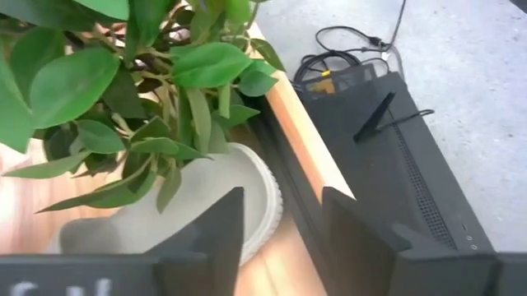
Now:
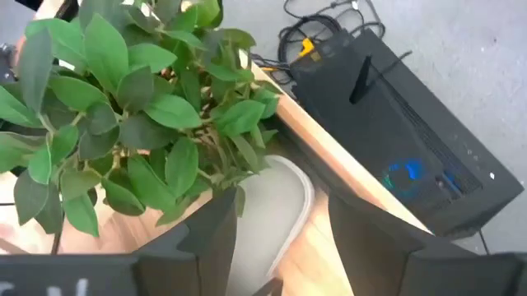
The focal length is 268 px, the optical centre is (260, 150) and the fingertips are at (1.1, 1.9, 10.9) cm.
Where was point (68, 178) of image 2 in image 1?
out of view
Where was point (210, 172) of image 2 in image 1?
[134, 126]
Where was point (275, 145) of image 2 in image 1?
[251, 138]
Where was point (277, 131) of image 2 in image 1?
[259, 116]
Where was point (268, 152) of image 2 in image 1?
[235, 138]
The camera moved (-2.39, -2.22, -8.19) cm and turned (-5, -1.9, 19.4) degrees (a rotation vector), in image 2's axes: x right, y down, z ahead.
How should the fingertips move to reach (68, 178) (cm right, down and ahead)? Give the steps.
In image 1: out of view, so can't triangulate
Depth by eye ≈ 16.3 cm
Right of the camera ≈ -11.8 cm
Down from the camera ≈ 1.8 cm
From the fingertips = (right, down, depth) - fingertips = (-11.8, 1.8, 16.3) - (1.1, 1.9, 10.9) = (-12.9, -0.1, 5.4) cm
Between the fingers? no
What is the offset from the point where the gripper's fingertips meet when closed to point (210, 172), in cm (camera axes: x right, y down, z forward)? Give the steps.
In image 1: (134, 126)
Lens distortion: small
Without the rotation = (134, 126) rotated by (5, 1.9, -19.4) degrees = (139, 145)
Parallax in x = 139 - 210 = -71 px
Pixels from centre = 139 - 260 = -121 px
Depth = (focal length × move right - pixels from centre × move ahead) / parallax = (268 × (-2.39) - (-121) × (-8.19)) / (-71) = (-640.52 - 990.99) / (-71) = -1631.51 / (-71) = 23.0 cm
Right of the camera = (x - centre x) × depth / focal length = (210 - 260) × 23.0 / 268 = -4.3 cm
Down from the camera = (y - centre y) × depth / focal length = (172 - 150) × 23.0 / 268 = 1.9 cm
From the fingertips = (right, down, depth) - fingertips = (-4.3, 1.9, 23.0) - (1.1, 1.9, 10.9) = (-5.4, 0.0, 12.1) cm
Between the fingers? no
